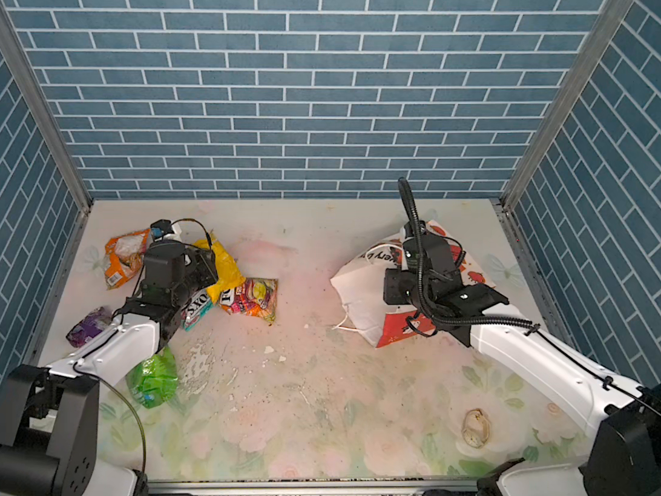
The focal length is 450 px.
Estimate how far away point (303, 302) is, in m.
1.039
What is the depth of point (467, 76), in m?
0.998
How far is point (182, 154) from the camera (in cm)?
117.4
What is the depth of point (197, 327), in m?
0.986
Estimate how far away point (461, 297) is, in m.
0.615
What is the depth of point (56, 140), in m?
1.105
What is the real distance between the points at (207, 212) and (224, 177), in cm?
11.0
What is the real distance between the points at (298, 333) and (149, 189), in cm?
61.2
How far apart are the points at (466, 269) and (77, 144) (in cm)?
98.8
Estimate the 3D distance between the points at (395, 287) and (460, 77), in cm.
54.2
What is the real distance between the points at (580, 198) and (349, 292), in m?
0.554
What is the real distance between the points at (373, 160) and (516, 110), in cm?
35.3
